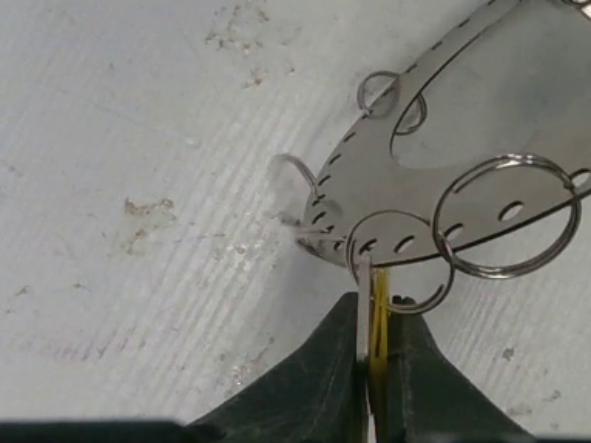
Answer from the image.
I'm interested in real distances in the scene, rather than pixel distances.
Straight-line distance, point [244, 184] to point [543, 281]? approximately 4.1 inches
what is distance of point [434, 13] to the camera approximately 8.4 inches
What is the distance between the camera and point [378, 114]? approximately 8.2 inches
Based on this photo, what's the distance between point [400, 73] and point [511, 409]? approximately 4.7 inches
Find the distance between point [378, 114] and point [239, 39]. approximately 2.0 inches
Looking at this photo, what's the depth of point [239, 39]? approximately 8.6 inches
Does the gap between the lens and point [400, 73] exceed 4.8 inches? Answer yes or no. yes
How far off is point [511, 409] from whoever took this picture? approximately 8.7 inches
